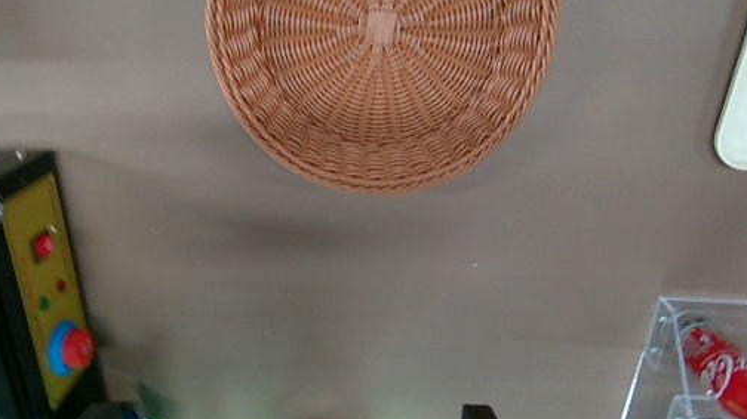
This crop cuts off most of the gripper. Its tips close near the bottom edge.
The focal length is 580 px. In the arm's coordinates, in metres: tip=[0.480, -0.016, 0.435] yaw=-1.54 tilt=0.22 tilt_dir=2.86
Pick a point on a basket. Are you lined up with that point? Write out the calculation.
Basket: at (383, 0)
Going straight down, the gripper lands at: (353, 124)
Error right in the picture ≈ 0.025 m
Error up in the picture ≈ 0.111 m
Picture right, in the arm's axes = (cos(yaw), sin(yaw)) = (cos(-1.54), sin(-1.54)) = (0.031, -1.000)
Picture up, in the arm's axes = (-sin(yaw), cos(yaw)) = (1.000, 0.031)
Move = error right * picture right + error up * picture up = 0.025 * (0.031, -1.000) + 0.111 * (1.000, 0.031) = (0.112, -0.022) m
Target = tip + move = (0.480, -0.016) + (0.112, -0.022) = (0.592, -0.038) m
Distance to move = sqrt(0.112^2 + (-0.022)^2) = 0.114 m
Lined up (within 0.02 m)? 0.114 >= 0.02, so no
